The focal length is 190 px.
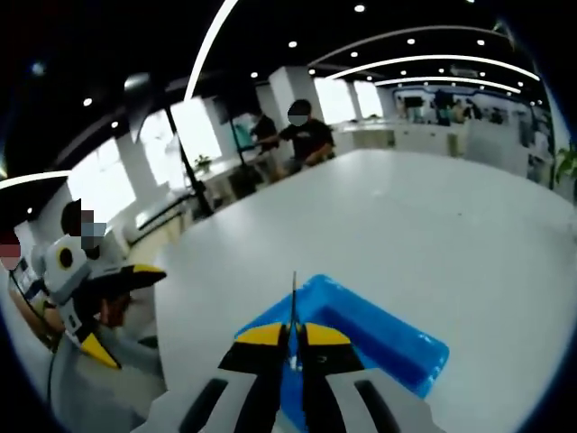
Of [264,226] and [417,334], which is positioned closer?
[417,334]

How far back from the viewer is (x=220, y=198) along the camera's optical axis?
104.99 inches

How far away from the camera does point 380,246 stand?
0.304m

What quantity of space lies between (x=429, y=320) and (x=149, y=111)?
980mm

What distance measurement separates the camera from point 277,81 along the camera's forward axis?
292.5 cm

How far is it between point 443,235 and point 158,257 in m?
0.752

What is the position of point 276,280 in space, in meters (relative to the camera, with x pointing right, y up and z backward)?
(-0.024, -0.083, -0.305)

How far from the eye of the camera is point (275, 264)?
13.47 inches

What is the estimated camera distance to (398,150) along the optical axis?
2143 millimetres

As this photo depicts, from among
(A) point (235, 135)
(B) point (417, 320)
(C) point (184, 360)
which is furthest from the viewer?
(A) point (235, 135)

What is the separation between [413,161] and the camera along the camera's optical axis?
66.1 centimetres

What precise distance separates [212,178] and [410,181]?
1.928m

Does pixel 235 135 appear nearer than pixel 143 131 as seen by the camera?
Yes

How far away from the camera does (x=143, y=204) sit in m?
3.131

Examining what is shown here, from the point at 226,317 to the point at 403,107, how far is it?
5370 millimetres

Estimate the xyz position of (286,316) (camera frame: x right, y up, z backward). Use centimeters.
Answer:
(-0.5, -9.6, -19.9)

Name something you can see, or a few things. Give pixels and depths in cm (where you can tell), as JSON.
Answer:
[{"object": "container", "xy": [380, 338], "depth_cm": 16.2}, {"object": "tweezers", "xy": [294, 308]}]

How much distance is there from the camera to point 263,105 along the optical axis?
360.4cm
